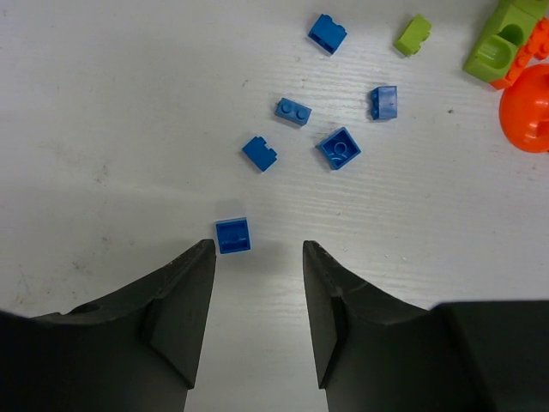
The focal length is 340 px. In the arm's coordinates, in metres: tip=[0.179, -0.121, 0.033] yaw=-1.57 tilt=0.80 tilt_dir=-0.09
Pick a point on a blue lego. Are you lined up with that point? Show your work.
Blue lego: pixel (232, 235)
Going straight down, the gripper lands at: (260, 236)
Error right in the image ≈ -0.014 m
Error up in the image ≈ 0.002 m
Image right, in the arm's axes = (cos(yaw), sin(yaw)) = (cos(-1.57), sin(-1.57)) = (0.001, -1.000)
Image up, in the arm's axes = (-sin(yaw), cos(yaw)) = (1.000, 0.001)
Move = error right * image right + error up * image up = -0.014 * (0.001, -1.000) + 0.002 * (1.000, 0.001) = (0.002, 0.014) m
Goal = tip + move = (0.179, -0.121) + (0.002, 0.014) = (0.181, -0.107) m
Length of the move = sqrt(0.002^2 + 0.014^2) = 0.014 m
Lined up (within 0.02 m)? 0.014 < 0.02, so yes
